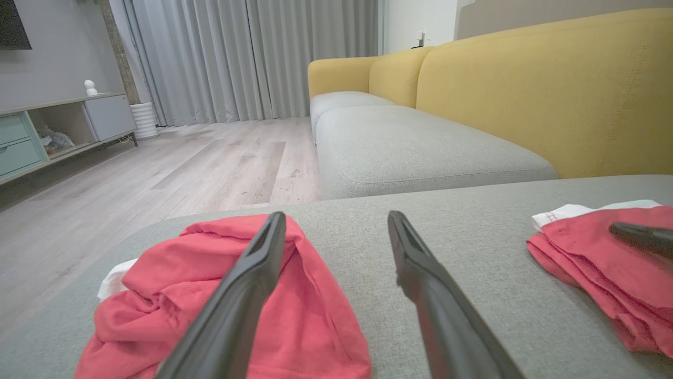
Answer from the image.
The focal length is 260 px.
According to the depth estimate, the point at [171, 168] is 5.8 feet from the camera.
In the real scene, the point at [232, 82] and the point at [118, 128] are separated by 4.9 feet, point to point.
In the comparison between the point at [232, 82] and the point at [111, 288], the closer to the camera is the point at [111, 288].
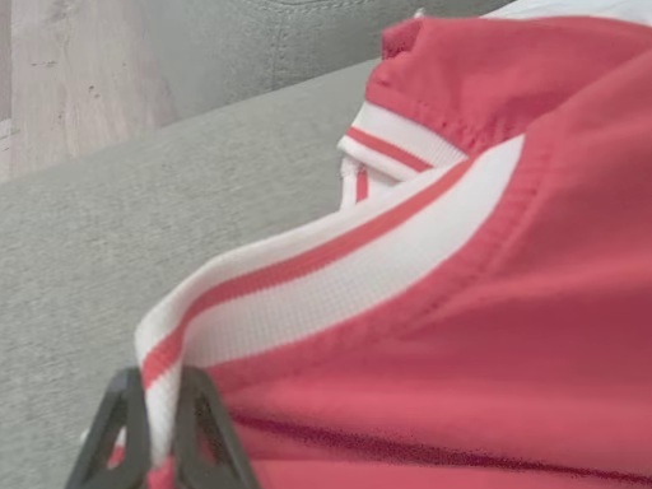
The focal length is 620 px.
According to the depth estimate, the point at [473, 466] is 0.3 feet from the camera.
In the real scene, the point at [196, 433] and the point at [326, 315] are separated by 0.1 feet, point to point.
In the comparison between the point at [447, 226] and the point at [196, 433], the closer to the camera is the point at [196, 433].
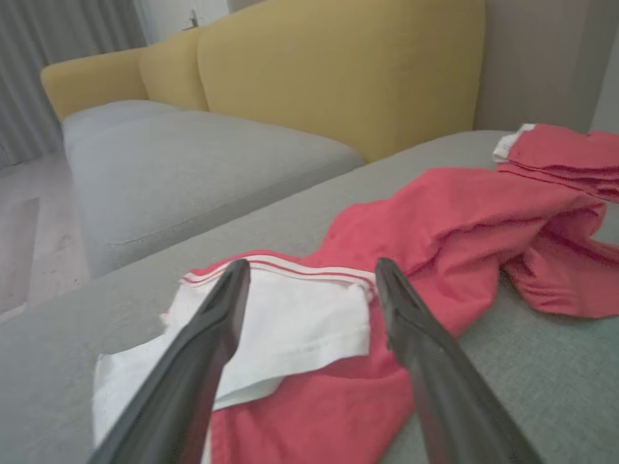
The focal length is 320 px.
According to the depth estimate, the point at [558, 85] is 2.2 feet from the camera.
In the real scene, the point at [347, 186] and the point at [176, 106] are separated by 5.1 feet, point to point.
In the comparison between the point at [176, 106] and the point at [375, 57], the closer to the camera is the point at [375, 57].
